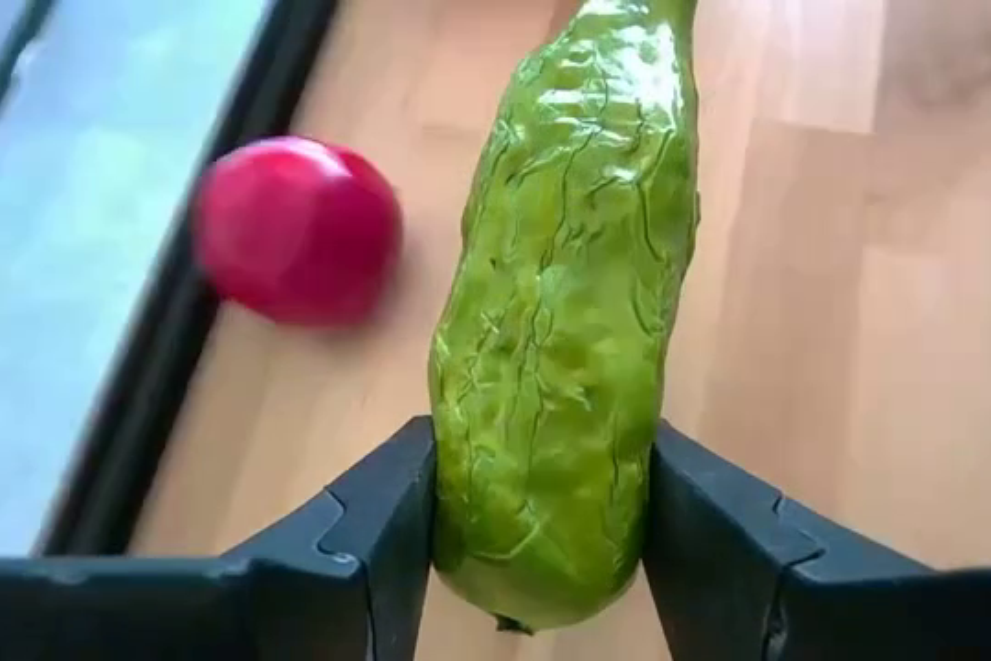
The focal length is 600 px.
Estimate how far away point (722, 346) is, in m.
0.221
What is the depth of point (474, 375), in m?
0.090
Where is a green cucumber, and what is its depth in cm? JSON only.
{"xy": [571, 302], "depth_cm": 8.8}
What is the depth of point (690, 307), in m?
0.226
